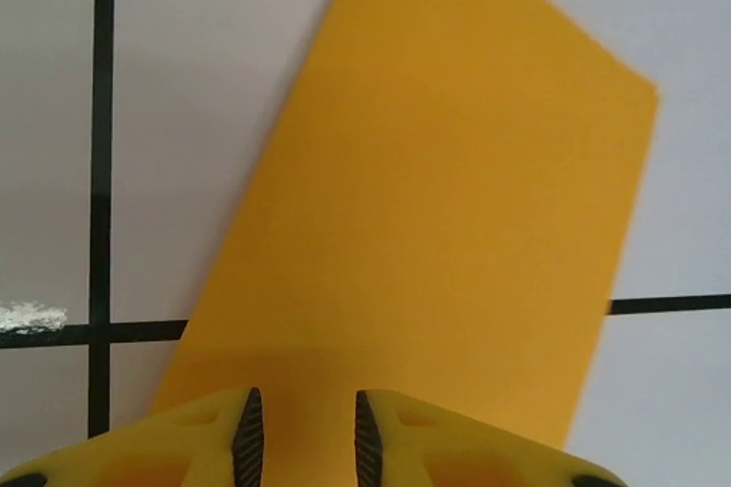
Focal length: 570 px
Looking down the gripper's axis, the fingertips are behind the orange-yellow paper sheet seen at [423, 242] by 0.05 m.
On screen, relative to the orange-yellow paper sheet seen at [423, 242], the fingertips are lower.
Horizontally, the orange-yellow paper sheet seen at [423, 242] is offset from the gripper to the right.
